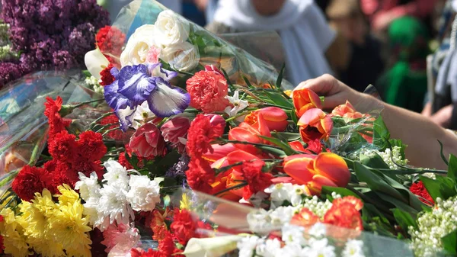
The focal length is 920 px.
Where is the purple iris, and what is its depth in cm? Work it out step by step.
Location: (144, 91)
Edge pixels: (104, 91), (190, 95)
Size in the image = sqrt((190 - 104)**2 + (95 - 91)**2) = 86 px
True size ~ 11.8 cm
Depth = focal length * true size / size in the image = 920 * 11.8 / 86 = 126.2 cm
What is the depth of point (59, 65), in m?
1.553
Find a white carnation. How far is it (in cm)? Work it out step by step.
Location: (143, 193)
Edge pixels: (137, 175), (148, 210)
Size in the image = sqrt((148 - 137)**2 + (210 - 175)**2) = 37 px
True size ~ 5.0 cm
Depth = focal length * true size / size in the image = 920 * 5.0 / 37 = 124.3 cm
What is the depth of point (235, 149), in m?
1.214
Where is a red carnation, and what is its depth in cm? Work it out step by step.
Location: (208, 91)
Edge pixels: (194, 75), (223, 110)
Size in the image = sqrt((223 - 194)**2 + (110 - 75)**2) = 45 px
True size ~ 6.3 cm
Depth = focal length * true size / size in the image = 920 * 6.3 / 45 = 128.8 cm
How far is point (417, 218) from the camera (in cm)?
114.1
